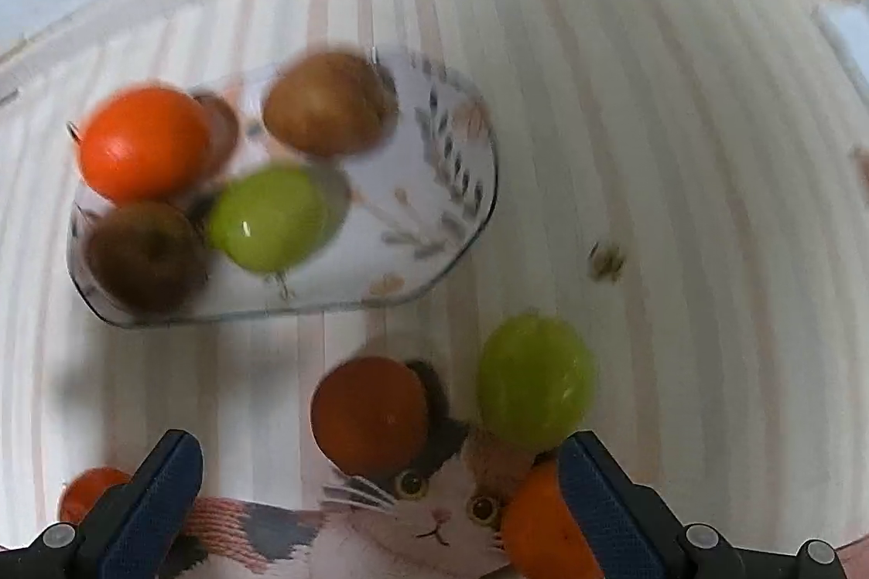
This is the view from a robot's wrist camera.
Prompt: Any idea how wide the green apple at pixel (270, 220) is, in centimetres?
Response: 5.8 centimetres

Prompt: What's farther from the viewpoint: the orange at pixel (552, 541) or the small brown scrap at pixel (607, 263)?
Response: The small brown scrap

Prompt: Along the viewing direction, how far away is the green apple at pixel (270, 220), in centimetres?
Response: 22.0 centimetres

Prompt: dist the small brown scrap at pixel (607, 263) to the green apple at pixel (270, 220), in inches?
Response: 7.0 inches

